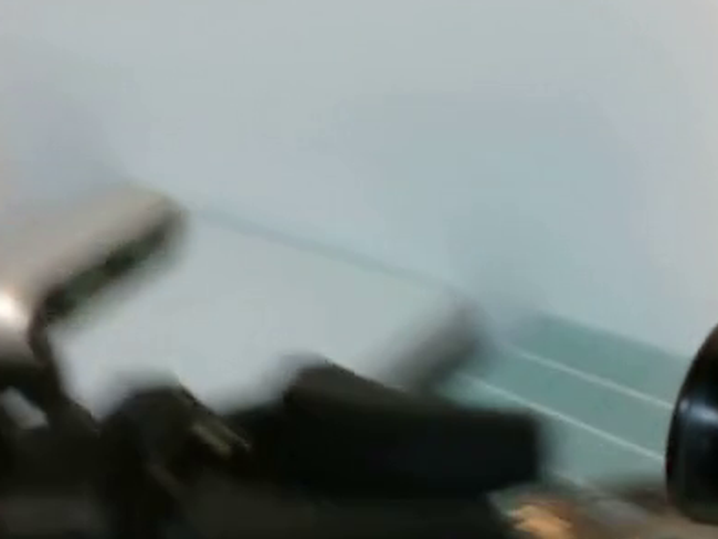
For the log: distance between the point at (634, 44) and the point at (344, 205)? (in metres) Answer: About 0.286 metres, straight-line.
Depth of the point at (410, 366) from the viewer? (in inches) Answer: The camera is 29.7 inches from the point at (410, 366).
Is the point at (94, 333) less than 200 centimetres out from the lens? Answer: Yes
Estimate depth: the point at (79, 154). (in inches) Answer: Somewhere near 40.3 inches.
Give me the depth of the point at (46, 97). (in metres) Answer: 0.999 metres, roughly.
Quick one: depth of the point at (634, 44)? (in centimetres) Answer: It's 61.8 centimetres away.
